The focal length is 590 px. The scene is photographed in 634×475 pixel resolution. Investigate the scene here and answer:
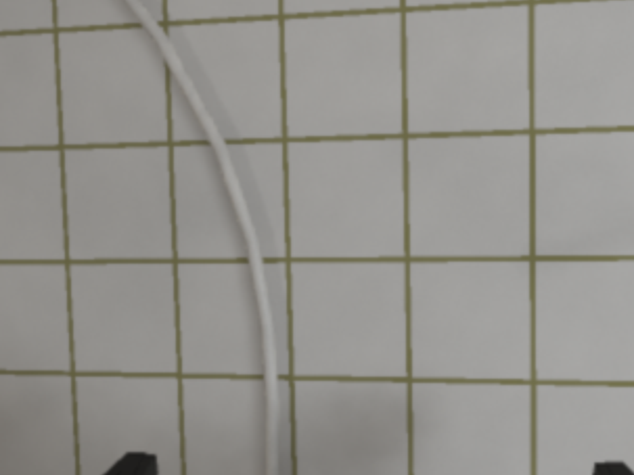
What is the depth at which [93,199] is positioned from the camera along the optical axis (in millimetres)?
192

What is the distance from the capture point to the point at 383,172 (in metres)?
0.170

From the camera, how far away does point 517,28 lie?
159 millimetres

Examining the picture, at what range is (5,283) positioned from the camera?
0.201 metres

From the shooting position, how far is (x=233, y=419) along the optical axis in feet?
0.611

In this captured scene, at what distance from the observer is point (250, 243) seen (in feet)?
0.581

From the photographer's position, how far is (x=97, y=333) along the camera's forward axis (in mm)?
195

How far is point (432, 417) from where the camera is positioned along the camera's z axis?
17.2 centimetres

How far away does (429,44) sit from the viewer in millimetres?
165

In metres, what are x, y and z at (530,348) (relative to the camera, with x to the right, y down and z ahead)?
(0.061, 0.032, 0.164)
